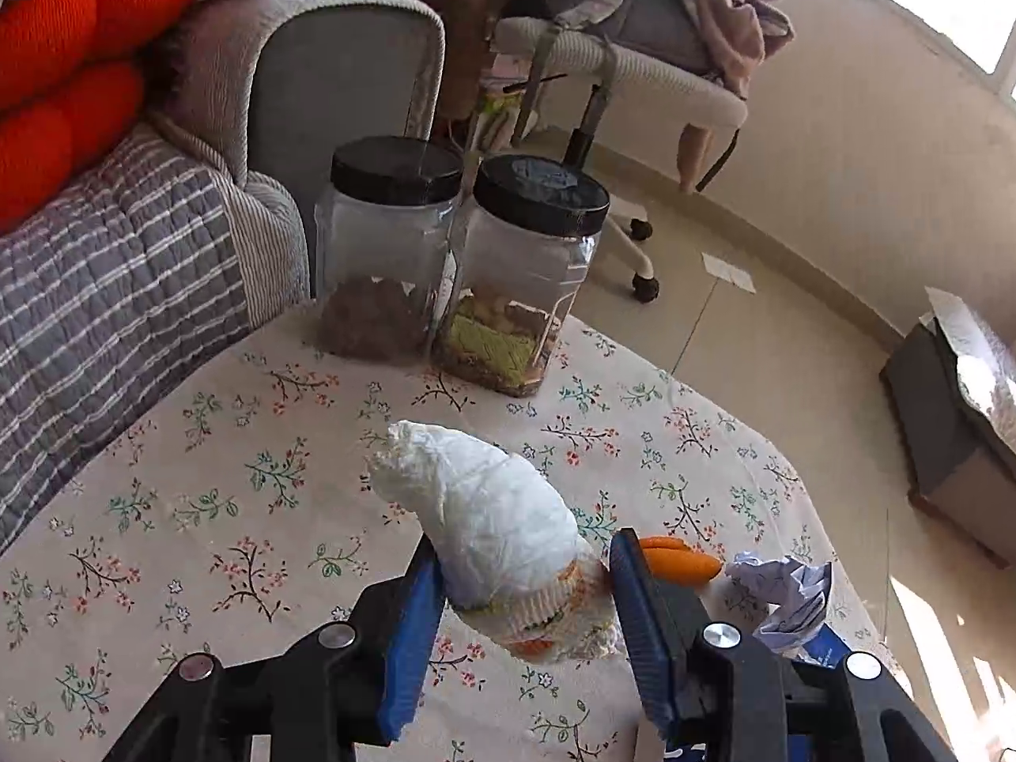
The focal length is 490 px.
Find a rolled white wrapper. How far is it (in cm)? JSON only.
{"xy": [496, 518], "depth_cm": 10.6}
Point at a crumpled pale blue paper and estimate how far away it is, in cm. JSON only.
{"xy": [785, 597], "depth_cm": 26.6}
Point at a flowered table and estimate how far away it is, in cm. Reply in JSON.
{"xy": [224, 534], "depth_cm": 25.0}
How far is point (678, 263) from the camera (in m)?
1.235
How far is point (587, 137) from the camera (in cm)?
93.5
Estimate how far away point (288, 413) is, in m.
0.316
